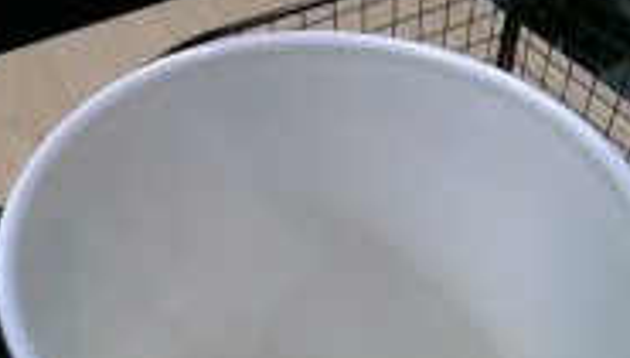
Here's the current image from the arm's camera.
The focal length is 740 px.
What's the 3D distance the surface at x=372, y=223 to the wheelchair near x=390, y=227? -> no wheelchair visible
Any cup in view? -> yes
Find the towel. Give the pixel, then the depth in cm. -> not in the image
